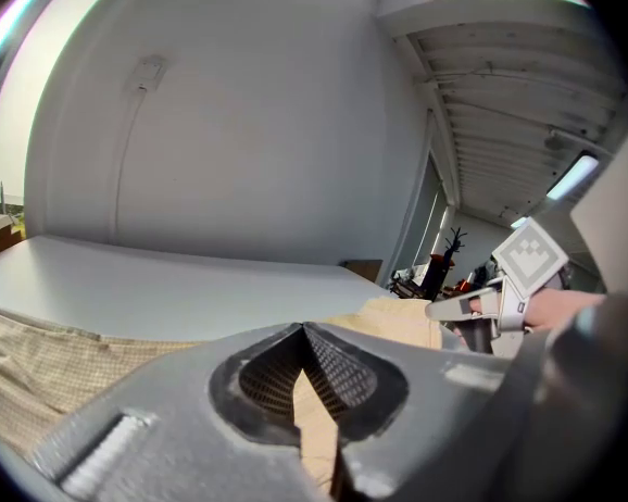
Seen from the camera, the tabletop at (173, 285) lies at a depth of 267 millimeters.
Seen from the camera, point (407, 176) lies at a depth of 1256 millimeters.
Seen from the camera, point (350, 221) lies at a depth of 929 millimeters.
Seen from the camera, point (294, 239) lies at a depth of 718 millimeters.
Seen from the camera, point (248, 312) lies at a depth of 287 millimeters.
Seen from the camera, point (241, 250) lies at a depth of 572 millimeters.
